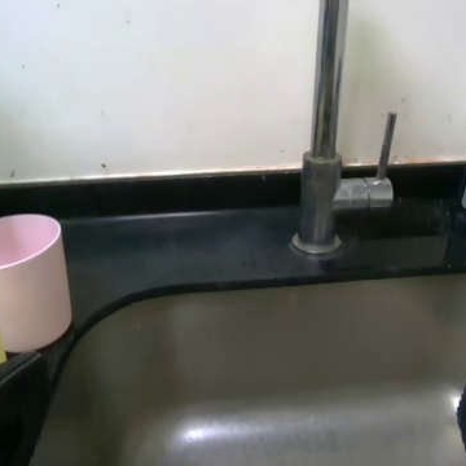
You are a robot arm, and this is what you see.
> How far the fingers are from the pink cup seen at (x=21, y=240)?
298 millimeters.
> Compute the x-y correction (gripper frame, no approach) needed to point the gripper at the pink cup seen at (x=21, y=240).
187 millimeters left; 82 millimeters down.
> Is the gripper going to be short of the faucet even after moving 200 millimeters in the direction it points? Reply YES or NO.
YES.
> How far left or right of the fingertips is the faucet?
73 millimeters right.
